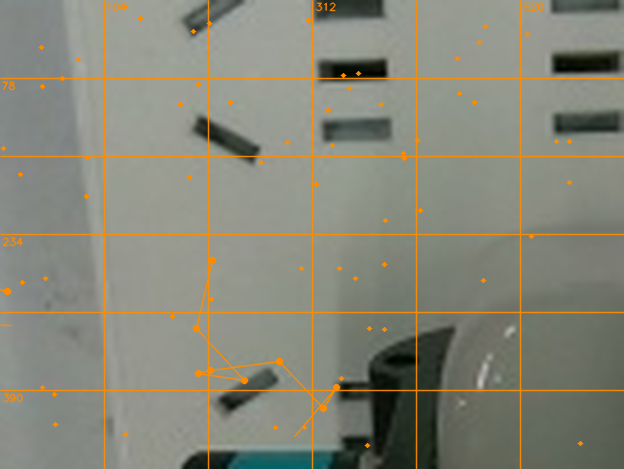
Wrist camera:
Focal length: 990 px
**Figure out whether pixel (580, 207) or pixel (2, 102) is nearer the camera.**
pixel (580, 207)

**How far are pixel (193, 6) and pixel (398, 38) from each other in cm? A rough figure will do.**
2

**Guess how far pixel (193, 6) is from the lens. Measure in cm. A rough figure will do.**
11

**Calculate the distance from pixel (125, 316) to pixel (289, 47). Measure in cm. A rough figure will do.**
4

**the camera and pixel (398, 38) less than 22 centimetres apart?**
Yes

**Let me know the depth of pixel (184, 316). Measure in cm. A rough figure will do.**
12

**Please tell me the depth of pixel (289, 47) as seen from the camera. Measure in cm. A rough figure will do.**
11

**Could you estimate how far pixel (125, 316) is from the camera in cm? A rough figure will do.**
12

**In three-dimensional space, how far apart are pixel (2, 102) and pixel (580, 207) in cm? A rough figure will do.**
8

